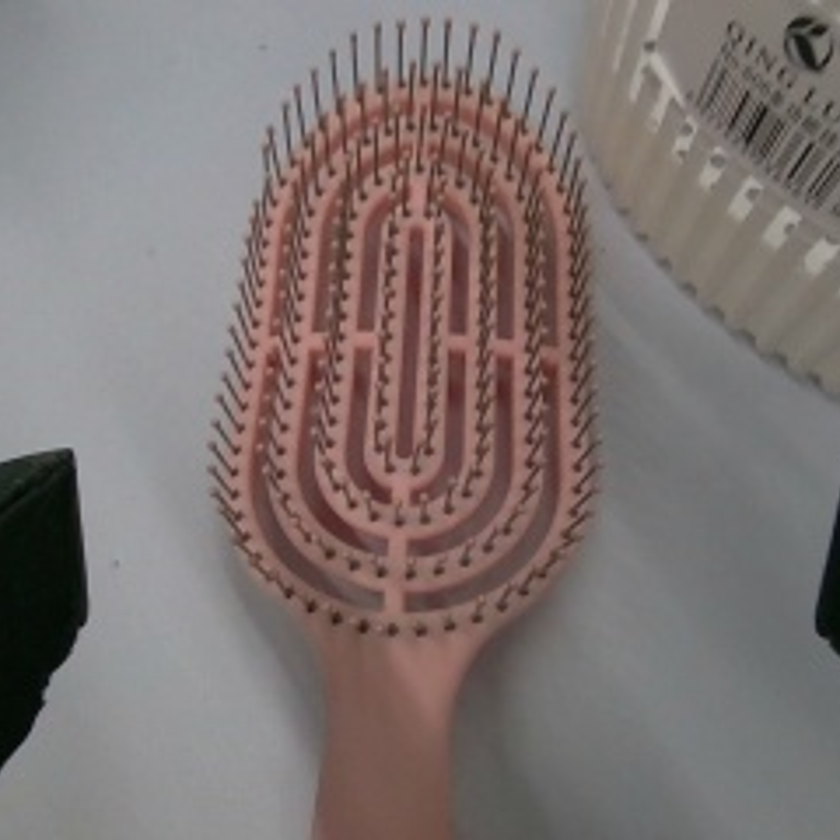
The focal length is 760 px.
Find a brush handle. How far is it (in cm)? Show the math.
Location: (393, 684)
Opposite edges: (327, 736), (449, 741)
Apparent size = sqrt((449 - 327)^2 + (741 - 736)^2) = 122 px
True size ≈ 1.9 cm
Distance = focal length * true size / apparent size = 760 * 1.9 / 122 = 11.8 cm
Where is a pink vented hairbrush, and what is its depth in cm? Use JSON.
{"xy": [404, 446], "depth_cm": 14.6}
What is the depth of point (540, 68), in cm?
19.1
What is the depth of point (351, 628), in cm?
12.6
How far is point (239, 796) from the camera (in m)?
0.14
